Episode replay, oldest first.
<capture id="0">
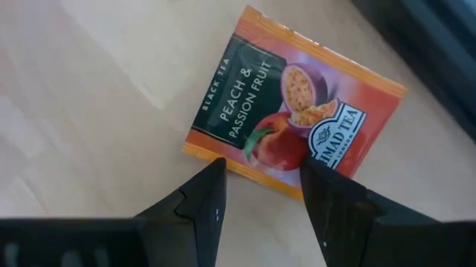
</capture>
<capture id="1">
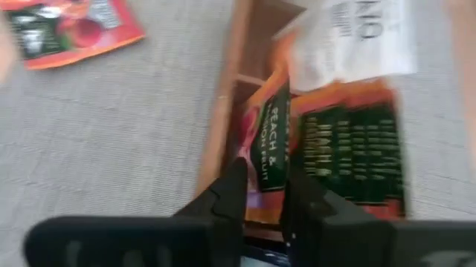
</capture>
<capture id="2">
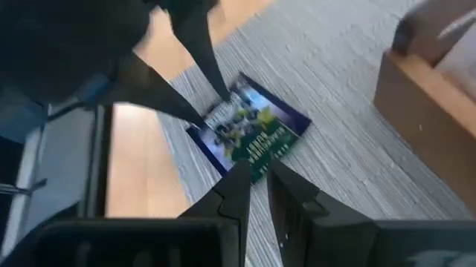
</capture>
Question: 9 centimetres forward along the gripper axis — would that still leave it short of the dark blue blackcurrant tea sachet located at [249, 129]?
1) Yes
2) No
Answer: 2) No

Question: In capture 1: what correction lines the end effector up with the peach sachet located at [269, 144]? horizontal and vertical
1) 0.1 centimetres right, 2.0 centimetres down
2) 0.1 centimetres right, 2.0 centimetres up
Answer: 2) 0.1 centimetres right, 2.0 centimetres up

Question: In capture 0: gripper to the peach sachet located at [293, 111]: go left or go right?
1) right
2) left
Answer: 1) right

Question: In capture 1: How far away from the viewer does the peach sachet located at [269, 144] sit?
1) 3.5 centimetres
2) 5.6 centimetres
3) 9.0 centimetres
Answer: 3) 9.0 centimetres

